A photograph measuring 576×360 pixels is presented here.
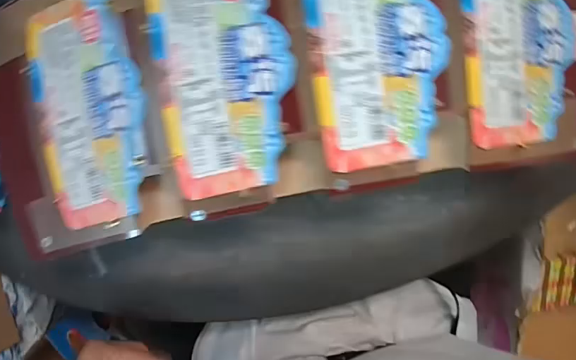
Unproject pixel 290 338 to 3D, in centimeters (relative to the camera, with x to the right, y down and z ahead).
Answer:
(-0.2, 14.5, 38.8)

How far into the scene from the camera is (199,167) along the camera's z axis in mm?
268

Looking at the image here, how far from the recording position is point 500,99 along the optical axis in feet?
0.825

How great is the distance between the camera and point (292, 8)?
0.243 meters

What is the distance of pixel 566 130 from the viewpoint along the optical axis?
252 mm

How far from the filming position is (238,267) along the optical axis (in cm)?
35.1

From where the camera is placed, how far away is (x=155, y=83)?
0.256 meters

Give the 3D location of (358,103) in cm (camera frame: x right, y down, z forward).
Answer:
(4.1, -4.6, 25.4)

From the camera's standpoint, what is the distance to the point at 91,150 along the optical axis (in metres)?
0.267

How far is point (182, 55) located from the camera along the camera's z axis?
25.1 centimetres

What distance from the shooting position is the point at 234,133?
10.29 inches
